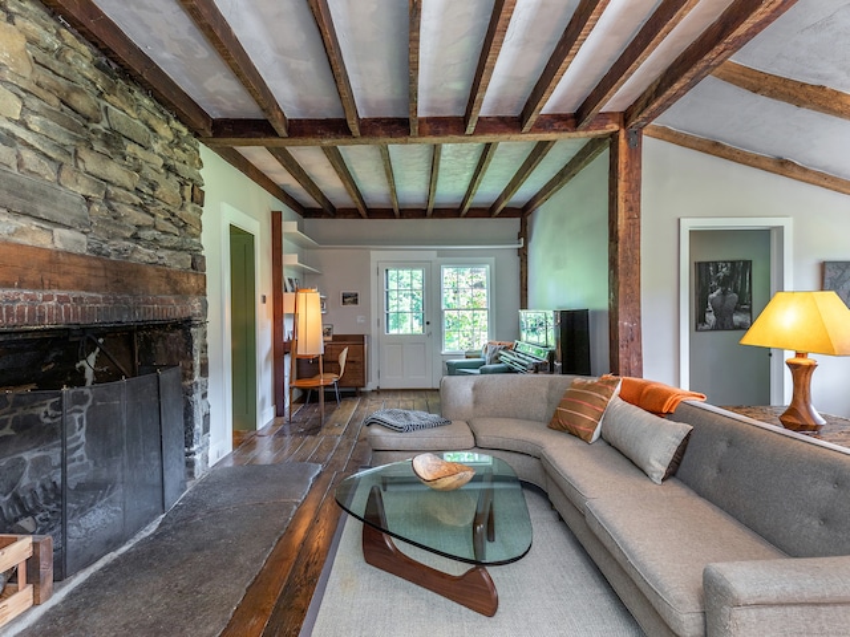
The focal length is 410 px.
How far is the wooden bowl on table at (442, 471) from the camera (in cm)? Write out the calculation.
Edge pixels: (411, 460), (471, 480)
Physical span ≈ 32.4 cm
Span in pixels = √((471 - 411)² + (480 - 460)²) = 63 px
Distance from the camera = focal length · physical span / span in pixels = 410 · 32.4 / 63 = 210.9 cm
